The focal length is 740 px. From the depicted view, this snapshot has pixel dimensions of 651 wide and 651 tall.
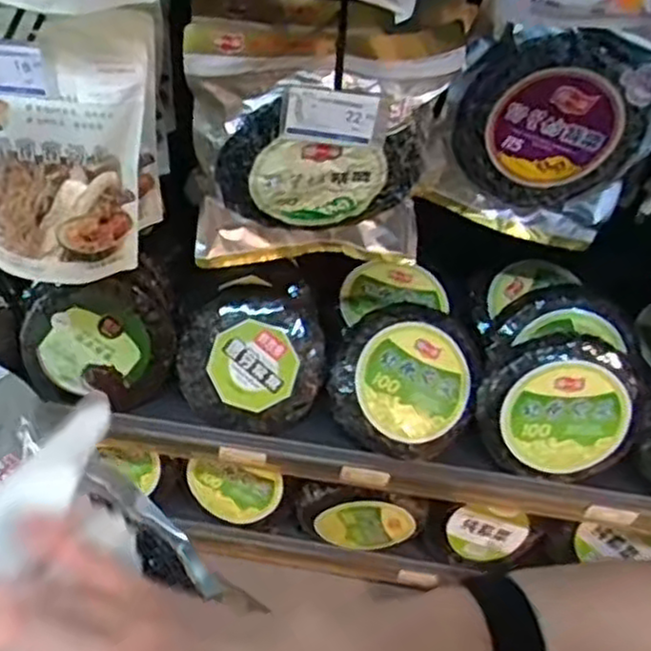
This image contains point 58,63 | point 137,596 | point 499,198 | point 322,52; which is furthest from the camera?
point 499,198

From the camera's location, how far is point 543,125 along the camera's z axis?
3.006ft

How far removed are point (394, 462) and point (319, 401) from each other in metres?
0.14

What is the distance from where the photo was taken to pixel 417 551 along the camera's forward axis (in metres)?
1.37

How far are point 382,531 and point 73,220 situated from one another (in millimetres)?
788

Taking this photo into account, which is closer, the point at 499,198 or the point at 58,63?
the point at 58,63

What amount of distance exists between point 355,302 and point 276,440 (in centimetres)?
24.6

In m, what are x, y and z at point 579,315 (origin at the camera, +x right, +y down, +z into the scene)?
(0.343, -0.012, 1.061)

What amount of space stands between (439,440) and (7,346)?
0.61 metres

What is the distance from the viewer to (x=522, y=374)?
1031 mm

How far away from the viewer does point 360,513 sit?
4.036ft

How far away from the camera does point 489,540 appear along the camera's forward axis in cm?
132.9

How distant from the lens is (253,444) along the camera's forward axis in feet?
3.47

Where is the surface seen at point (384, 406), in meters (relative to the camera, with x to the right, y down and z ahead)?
(0.078, 0.112, 1.036)

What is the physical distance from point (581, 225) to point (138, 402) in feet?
2.15

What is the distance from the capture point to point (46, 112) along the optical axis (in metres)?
0.65

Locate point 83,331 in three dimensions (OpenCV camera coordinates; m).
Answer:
(-0.329, 0.008, 0.979)

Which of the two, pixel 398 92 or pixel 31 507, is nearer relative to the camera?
pixel 31 507

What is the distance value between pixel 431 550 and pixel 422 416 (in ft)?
1.35

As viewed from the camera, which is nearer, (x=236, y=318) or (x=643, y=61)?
(x=643, y=61)

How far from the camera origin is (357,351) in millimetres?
1032

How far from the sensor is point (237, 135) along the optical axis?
735 mm

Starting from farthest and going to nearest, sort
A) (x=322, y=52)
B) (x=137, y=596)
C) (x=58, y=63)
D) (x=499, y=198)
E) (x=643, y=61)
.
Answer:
(x=499, y=198), (x=643, y=61), (x=322, y=52), (x=58, y=63), (x=137, y=596)
